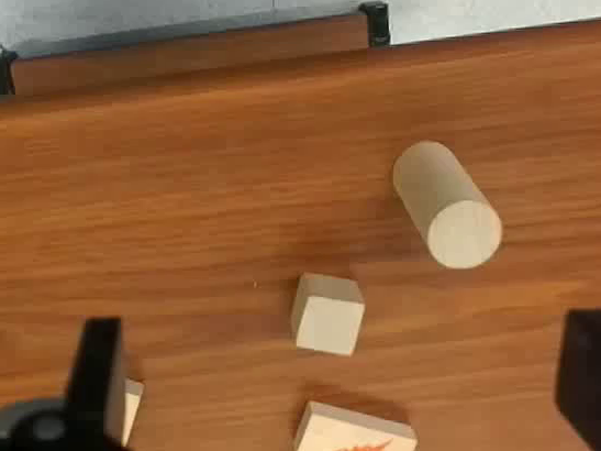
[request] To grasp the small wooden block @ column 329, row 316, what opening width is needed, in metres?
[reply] 0.03 m
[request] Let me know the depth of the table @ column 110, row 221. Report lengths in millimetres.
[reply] 408 mm
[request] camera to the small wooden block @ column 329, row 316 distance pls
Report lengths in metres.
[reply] 0.40 m
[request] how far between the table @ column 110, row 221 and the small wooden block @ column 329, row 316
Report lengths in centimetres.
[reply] 12 cm
